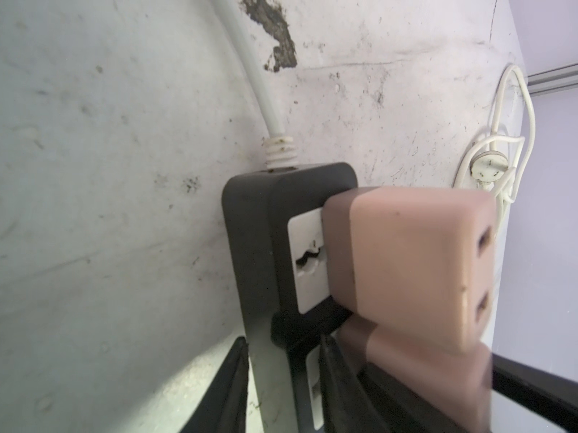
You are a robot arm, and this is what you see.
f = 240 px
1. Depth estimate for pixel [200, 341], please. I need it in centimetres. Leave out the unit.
9.8
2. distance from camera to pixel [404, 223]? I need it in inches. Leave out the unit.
2.6
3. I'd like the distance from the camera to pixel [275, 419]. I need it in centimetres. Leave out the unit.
10.8
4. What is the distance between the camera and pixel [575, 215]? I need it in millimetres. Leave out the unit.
468
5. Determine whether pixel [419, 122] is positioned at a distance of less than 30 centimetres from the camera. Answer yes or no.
Yes
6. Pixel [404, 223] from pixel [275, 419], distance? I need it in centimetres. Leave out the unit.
9.8
